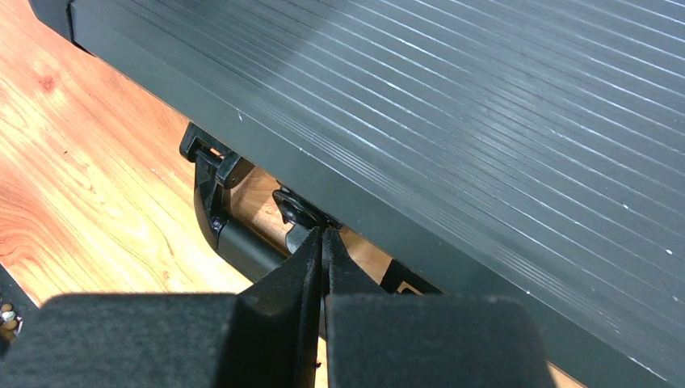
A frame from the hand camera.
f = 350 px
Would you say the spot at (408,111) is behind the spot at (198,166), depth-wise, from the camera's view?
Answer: no
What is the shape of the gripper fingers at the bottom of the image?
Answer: They are broad and blocky, narrowing to a pointed tip where they meet.
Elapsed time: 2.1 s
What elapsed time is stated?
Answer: The stated elapsed time is 2.1 s.
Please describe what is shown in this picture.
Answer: A large dark grey ridged panel extends diagonally across a light wood-grain surface, with black mechanical parts beside it and dark gripper fingers at the bottom edge.
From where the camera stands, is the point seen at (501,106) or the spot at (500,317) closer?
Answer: spot at (500,317)
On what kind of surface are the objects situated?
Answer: A light wood-grain surface
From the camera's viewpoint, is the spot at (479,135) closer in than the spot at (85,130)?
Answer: yes
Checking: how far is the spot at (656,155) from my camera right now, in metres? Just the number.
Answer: 0.090
